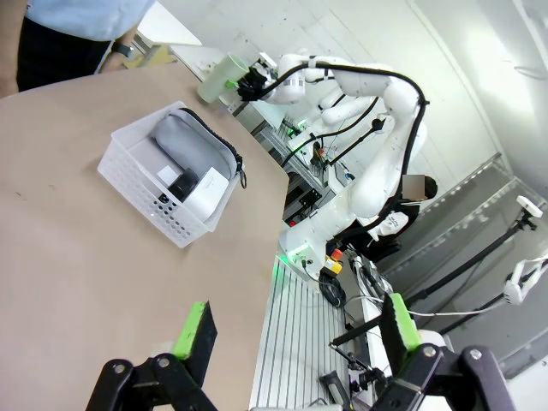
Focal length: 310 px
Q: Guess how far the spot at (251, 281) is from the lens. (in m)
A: It's roughly 0.596 metres from the lens.
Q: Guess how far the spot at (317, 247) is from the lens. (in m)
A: It's roughly 1.067 metres from the lens.
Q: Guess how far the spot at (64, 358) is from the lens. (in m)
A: It's roughly 0.245 metres from the lens.
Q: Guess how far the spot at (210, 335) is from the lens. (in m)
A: It's roughly 0.130 metres from the lens.
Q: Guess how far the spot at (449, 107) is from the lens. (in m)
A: It's roughly 2.924 metres from the lens.
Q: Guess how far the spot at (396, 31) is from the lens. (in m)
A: It's roughly 2.637 metres from the lens.
